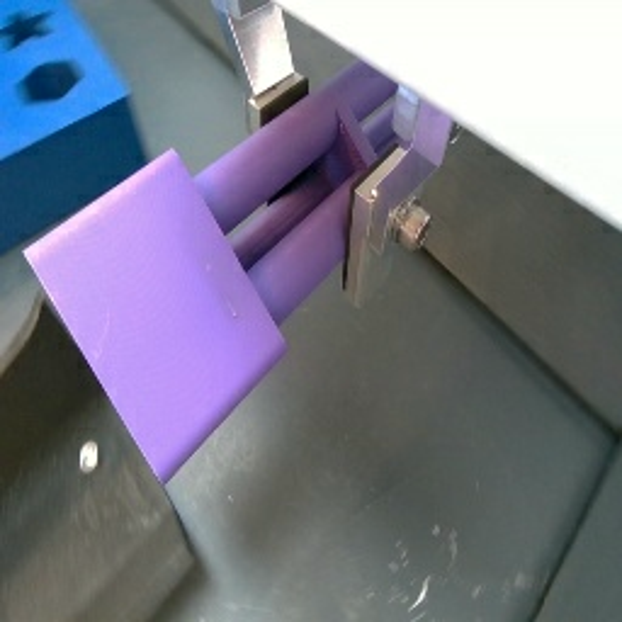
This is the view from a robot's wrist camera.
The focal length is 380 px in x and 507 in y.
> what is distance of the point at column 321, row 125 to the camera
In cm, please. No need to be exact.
About 12 centimeters
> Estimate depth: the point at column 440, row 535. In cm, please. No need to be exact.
About 20 centimeters
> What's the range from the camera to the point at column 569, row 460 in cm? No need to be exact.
About 22 centimeters
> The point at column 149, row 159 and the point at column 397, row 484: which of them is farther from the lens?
The point at column 149, row 159
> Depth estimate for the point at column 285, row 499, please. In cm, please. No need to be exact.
About 21 centimeters
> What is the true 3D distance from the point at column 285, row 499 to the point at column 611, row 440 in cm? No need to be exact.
About 19 centimeters
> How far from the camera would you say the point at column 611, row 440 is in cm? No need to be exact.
About 22 centimeters
